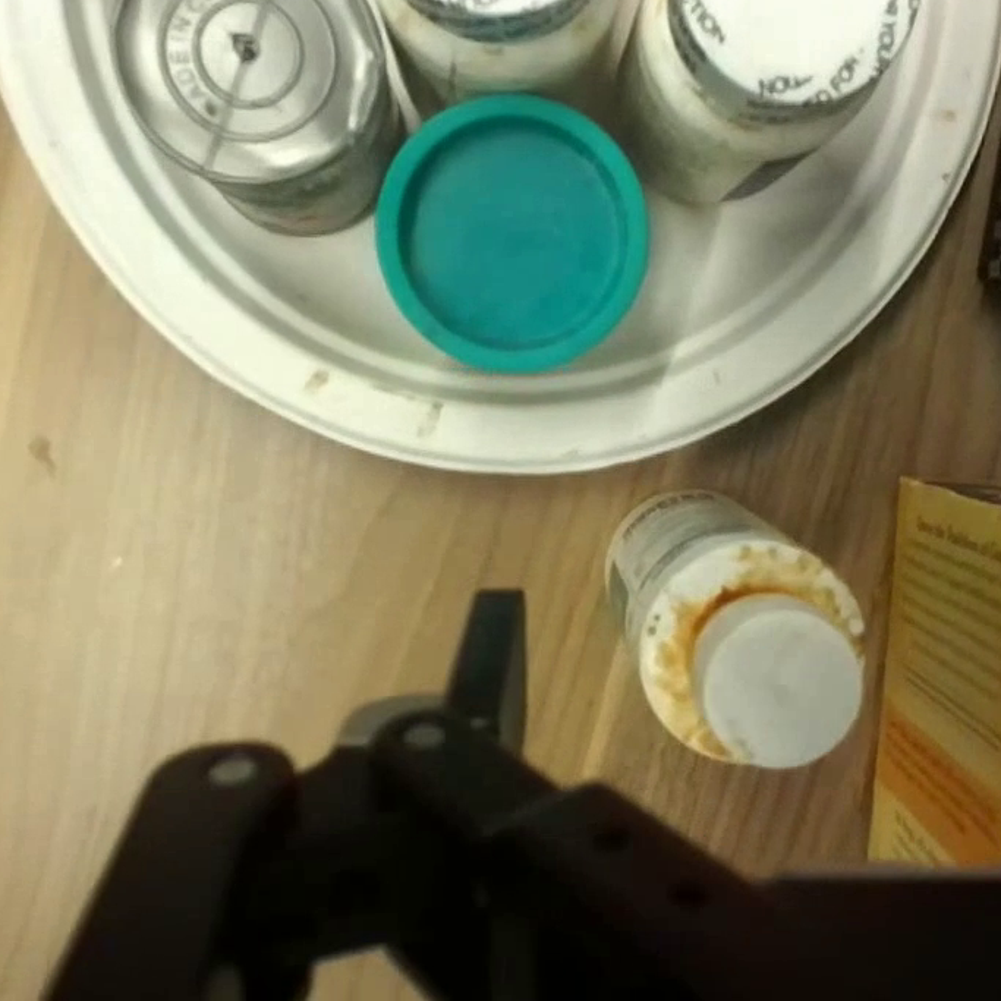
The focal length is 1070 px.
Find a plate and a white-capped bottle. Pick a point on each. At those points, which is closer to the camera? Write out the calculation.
Plate: pixel (582, 428), depth ≈ 23.9 cm
White-capped bottle: pixel (736, 629), depth ≈ 16.9 cm
Comparison: 16.9 < 23.9
Closer to the camera: white-capped bottle
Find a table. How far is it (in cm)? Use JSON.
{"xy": [154, 679], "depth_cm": 25.8}
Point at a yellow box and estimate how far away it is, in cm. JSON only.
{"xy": [975, 664], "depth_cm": 21.7}
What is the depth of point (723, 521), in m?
0.211
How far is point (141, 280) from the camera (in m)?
0.229
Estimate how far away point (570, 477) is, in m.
0.260
